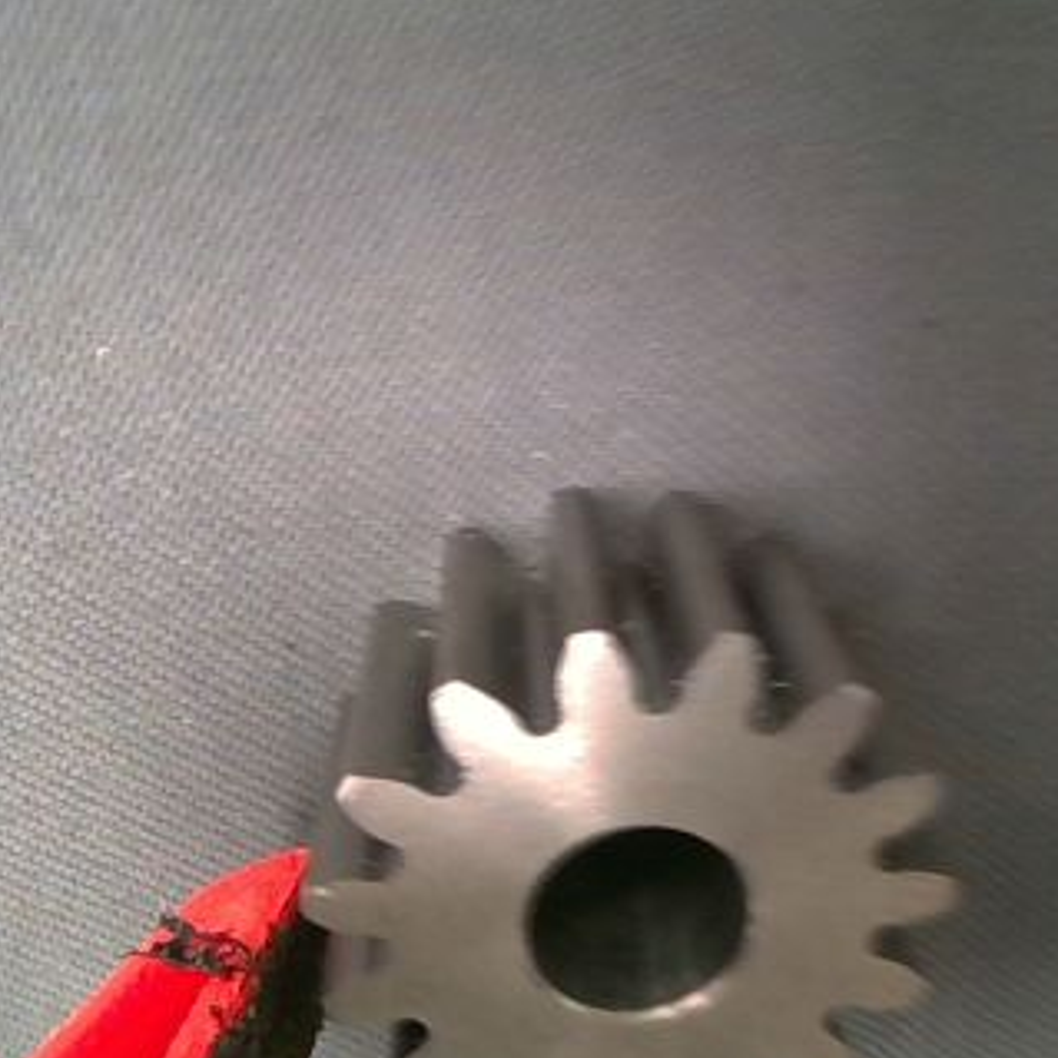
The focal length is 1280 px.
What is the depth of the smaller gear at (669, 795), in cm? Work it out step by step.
Actual span ≈ 3.9 cm
Opposite edges: (335, 1010), (854, 677)
Span in pixels = √((854 − 335)² + (1010 − 677)²) = 617 px
Depth = focal length × actual span ÷ span in pixels = 1280 × 3.9 ÷ 617 = 8.1 cm
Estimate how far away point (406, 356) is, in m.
0.091
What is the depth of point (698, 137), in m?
0.088
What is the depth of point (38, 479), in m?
0.090
